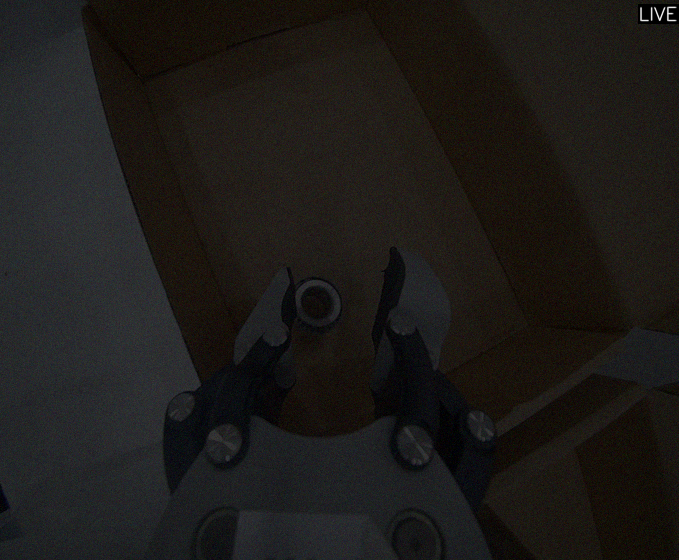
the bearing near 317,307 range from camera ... 18 cm
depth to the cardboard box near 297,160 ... 19 cm
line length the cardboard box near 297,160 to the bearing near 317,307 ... 11 cm
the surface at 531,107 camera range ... 13 cm
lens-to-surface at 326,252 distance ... 18 cm
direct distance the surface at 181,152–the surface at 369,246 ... 16 cm
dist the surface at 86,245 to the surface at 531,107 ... 31 cm
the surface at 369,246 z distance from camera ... 18 cm
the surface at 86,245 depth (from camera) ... 18 cm
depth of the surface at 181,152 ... 19 cm
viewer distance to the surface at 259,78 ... 19 cm
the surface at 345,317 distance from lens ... 18 cm
